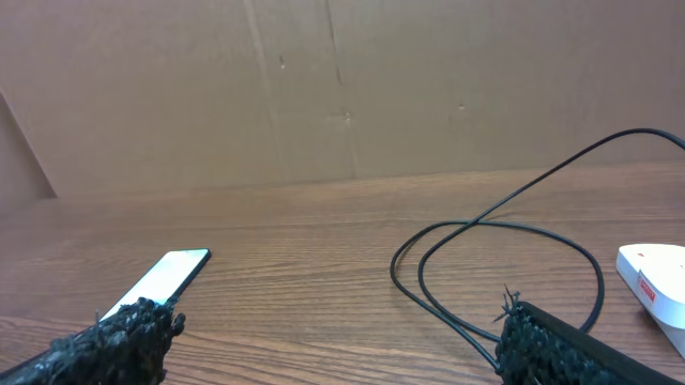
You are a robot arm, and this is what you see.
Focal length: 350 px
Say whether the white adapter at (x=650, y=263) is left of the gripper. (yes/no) no
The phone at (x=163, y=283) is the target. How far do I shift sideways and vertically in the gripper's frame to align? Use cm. 22.8 cm left, 22.1 cm down
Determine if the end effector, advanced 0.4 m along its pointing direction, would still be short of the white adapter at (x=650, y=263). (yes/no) no
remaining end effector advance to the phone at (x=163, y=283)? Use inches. 11.0 in
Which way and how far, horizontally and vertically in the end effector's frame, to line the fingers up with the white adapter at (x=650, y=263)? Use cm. 26.3 cm right, 10.6 cm down
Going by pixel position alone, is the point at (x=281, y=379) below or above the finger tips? below
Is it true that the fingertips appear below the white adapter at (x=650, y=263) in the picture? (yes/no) yes
